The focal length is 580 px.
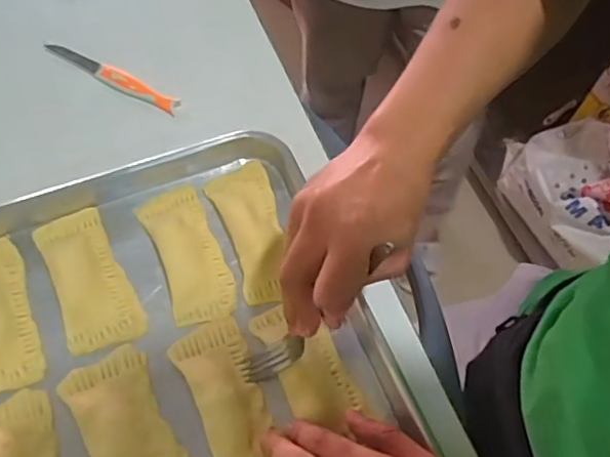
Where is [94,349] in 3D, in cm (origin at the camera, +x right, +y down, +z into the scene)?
(-15.9, 9.2, 44.1)

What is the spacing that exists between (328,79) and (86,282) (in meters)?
0.820

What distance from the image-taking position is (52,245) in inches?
18.81

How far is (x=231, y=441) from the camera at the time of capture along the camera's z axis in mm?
408

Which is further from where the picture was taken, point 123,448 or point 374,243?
point 123,448

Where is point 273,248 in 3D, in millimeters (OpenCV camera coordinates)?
(-26, 16, 476)

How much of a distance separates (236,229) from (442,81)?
20.1 cm

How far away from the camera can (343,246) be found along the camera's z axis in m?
0.326

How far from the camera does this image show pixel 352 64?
1.167m

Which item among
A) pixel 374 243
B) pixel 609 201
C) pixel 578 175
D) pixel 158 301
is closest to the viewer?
pixel 374 243

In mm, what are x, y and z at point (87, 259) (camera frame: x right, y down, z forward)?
(-176, 25, 472)

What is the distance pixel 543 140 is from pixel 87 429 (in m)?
1.263

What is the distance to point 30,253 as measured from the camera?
479 mm

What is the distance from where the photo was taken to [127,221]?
1.618 ft

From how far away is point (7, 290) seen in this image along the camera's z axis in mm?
457

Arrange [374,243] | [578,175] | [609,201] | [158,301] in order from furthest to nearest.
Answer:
[578,175] → [609,201] → [158,301] → [374,243]

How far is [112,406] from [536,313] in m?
0.339

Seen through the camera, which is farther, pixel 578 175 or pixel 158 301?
pixel 578 175

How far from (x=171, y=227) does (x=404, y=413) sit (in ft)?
0.787

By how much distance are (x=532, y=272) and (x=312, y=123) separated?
26.9 cm

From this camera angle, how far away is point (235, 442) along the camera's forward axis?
1.337 feet

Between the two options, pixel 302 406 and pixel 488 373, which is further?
pixel 488 373

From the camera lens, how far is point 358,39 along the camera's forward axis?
1.117m
